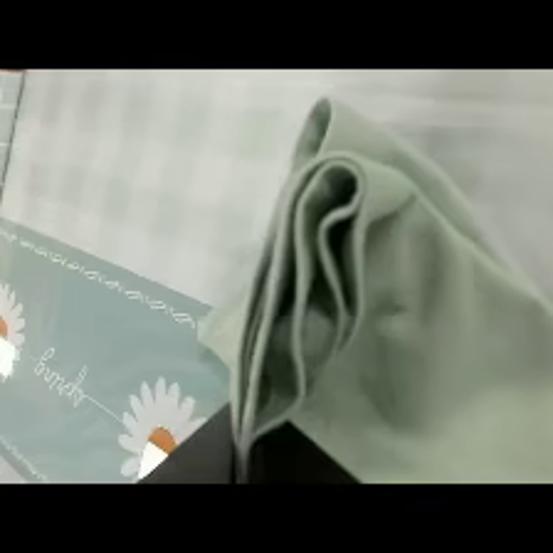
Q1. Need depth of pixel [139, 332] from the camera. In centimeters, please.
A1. 51.6

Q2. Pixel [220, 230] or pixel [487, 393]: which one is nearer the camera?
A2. pixel [487, 393]

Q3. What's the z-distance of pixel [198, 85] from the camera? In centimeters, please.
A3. 47.8

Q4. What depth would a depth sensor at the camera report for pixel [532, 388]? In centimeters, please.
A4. 28.7

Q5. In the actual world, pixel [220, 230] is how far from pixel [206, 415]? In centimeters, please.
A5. 14.9

